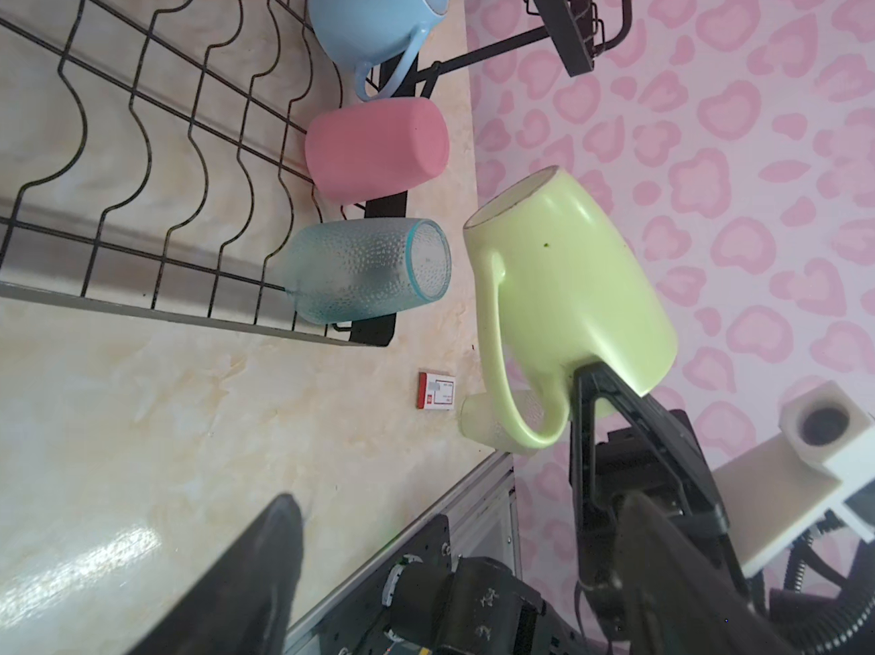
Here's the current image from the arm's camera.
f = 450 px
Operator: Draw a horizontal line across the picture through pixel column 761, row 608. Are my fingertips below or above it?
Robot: In the picture, the fingertips are above pixel column 761, row 608.
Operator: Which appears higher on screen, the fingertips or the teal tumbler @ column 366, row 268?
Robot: In the frame, the teal tumbler @ column 366, row 268 appears higher than the fingertips.
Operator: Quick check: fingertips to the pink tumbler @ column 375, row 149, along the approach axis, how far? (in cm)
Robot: About 29.1cm, forward only.
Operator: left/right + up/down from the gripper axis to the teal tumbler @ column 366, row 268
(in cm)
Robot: The gripper should go 6.6cm left and 6.0cm down.
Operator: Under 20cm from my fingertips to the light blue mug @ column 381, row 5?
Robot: no
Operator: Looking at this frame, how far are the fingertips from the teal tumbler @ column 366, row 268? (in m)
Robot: Roughly 0.239m.
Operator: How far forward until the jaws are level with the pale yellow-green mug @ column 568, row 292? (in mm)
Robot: 117mm ahead.
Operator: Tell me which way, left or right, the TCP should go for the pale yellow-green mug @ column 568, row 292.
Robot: Right, I think.
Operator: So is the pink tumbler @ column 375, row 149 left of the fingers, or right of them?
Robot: Looks like left.
